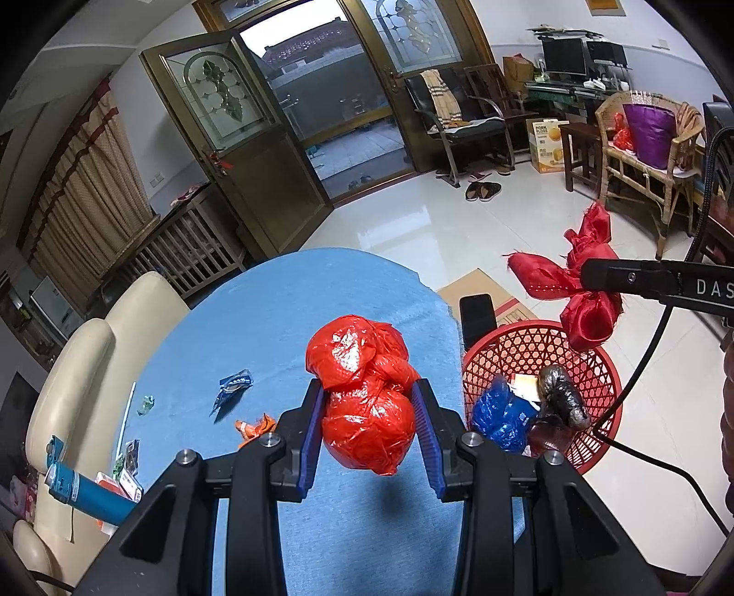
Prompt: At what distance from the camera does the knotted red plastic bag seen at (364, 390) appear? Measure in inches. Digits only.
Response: 4.2

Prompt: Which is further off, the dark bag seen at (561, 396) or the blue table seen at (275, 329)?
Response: blue table

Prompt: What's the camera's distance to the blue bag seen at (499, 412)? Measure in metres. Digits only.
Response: 0.317

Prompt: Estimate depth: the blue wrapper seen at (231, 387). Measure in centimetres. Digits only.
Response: 40.5

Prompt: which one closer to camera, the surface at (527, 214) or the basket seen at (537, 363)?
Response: basket seen at (537, 363)

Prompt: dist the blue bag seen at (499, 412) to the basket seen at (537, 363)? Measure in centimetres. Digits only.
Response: 13.8

